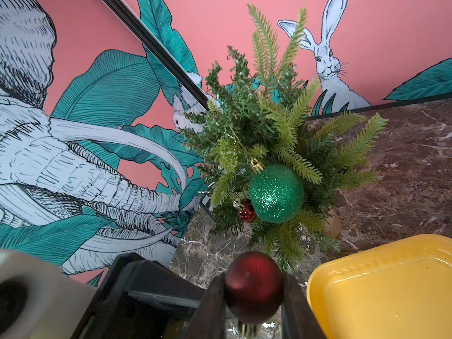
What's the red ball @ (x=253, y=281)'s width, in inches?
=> 1.0 in
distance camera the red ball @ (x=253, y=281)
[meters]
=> 0.078 m
